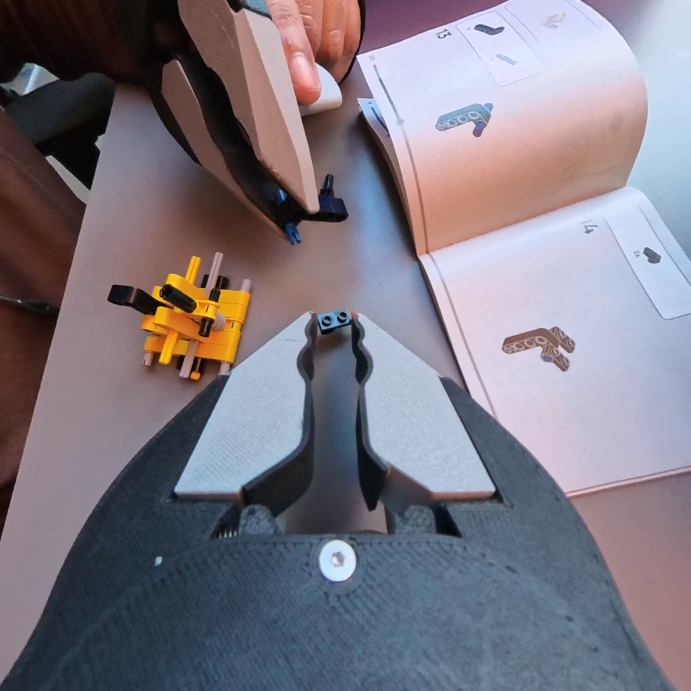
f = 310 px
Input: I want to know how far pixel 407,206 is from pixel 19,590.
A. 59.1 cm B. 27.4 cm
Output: B
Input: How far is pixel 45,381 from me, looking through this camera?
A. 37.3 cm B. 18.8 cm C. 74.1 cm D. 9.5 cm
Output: B
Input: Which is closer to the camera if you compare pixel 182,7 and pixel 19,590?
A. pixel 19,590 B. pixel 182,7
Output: B
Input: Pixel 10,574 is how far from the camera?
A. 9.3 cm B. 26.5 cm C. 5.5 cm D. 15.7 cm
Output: D
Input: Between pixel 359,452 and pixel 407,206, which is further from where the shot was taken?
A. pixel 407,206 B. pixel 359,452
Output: A
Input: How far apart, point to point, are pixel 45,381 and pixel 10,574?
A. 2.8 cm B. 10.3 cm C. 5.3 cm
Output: B
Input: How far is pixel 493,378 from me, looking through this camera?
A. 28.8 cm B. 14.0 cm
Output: B
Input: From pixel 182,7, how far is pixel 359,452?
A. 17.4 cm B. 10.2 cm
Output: A
